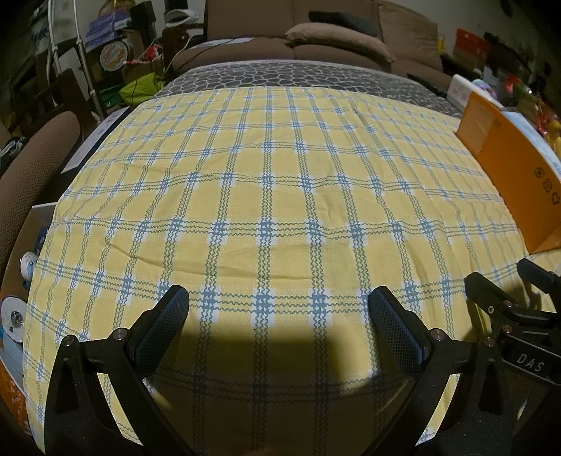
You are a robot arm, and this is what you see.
Please identify which of pixel column 397, row 207 and pixel column 379, row 341 is nearest the camera.
Answer:
Depth-wise, of pixel column 397, row 207 and pixel column 379, row 341, the nearer is pixel column 379, row 341.
How far does pixel column 142, row 209 sit from pixel column 407, row 248 in centimeters?
Answer:
Pixel column 142, row 209 lies at a distance from pixel column 407, row 248 of about 19.1cm.
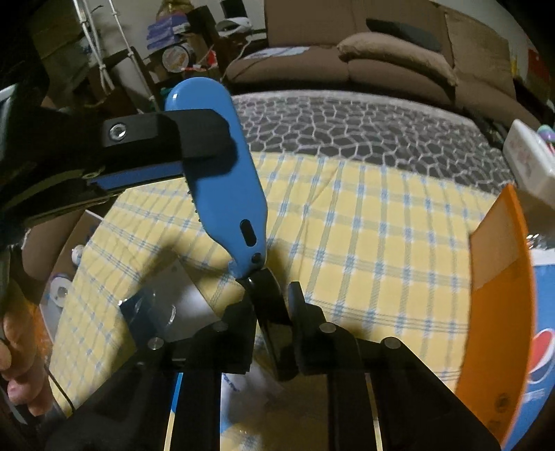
Please identify which of pixel column 247, row 81 and pixel column 429, row 243 is nearest the camera.
Answer:
Depth-wise, of pixel column 247, row 81 and pixel column 429, row 243, the nearer is pixel column 429, row 243.
How far does pixel column 305, row 395 sit from pixel column 247, row 81 in centimeters?
Answer:
Pixel column 305, row 395 lies at a distance from pixel column 247, row 81 of about 113.0cm.
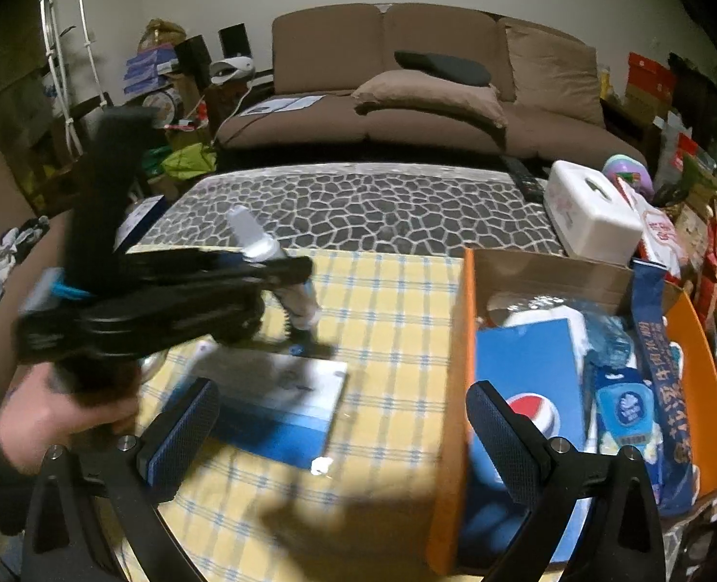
Please identify which of pixel column 412, row 427 and pixel column 308, row 271 is nearest the camera.
Answer:
Depth-wise, of pixel column 412, row 427 and pixel column 308, row 271, the nearer is pixel column 308, row 271.
How far does pixel column 107, row 226 sit from pixel column 291, row 474 in centimeters?
Answer:
Pixel column 107, row 226 lies at a distance from pixel column 291, row 474 of about 21.9cm.
